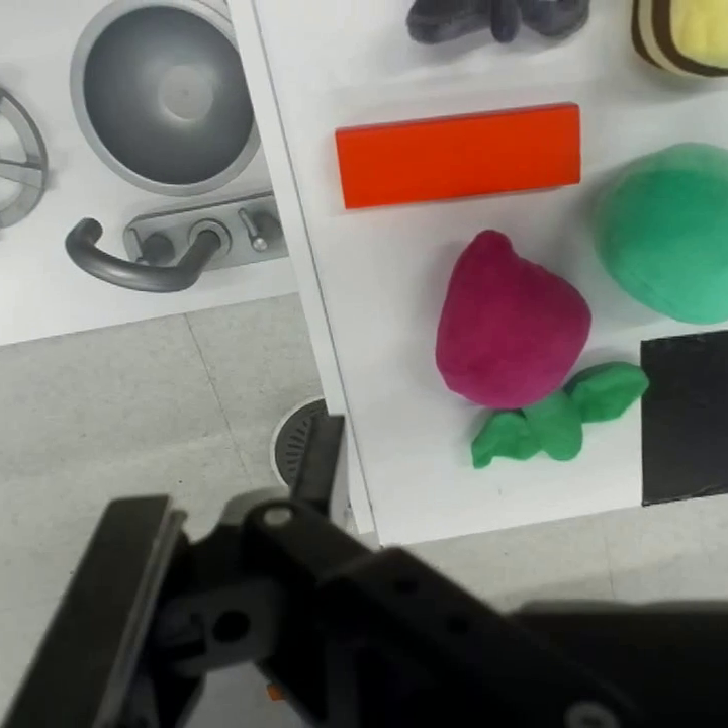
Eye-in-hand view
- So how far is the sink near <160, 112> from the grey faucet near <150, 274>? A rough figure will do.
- Looks like 20 cm.
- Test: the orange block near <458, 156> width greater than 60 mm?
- no
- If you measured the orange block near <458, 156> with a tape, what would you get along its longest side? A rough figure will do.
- My estimate is 9 cm.
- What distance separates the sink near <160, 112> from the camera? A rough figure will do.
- Around 66 cm.
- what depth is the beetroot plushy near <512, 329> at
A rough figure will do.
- 28 cm from the camera.
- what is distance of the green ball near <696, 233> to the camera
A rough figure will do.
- The depth is 25 cm.
